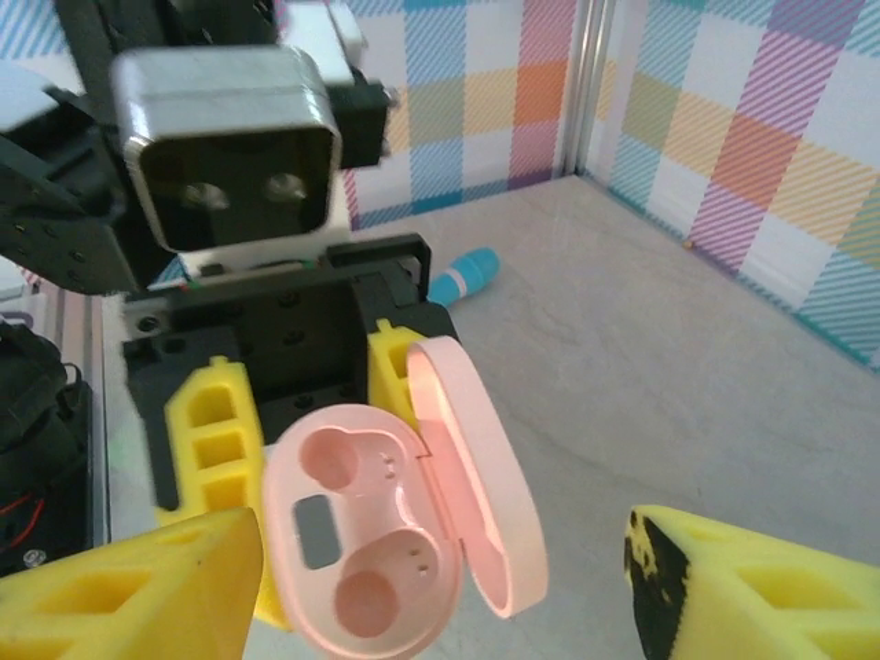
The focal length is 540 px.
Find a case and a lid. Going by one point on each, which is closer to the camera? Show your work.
Case: pixel (377, 508), depth ≈ 12.3 cm
Lid: pixel (484, 487), depth ≈ 9.3 cm
Compare the depths: 9.3 < 12.3
Closer: lid
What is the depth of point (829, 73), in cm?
53.3
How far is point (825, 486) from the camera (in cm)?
45.2
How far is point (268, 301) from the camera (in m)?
0.16
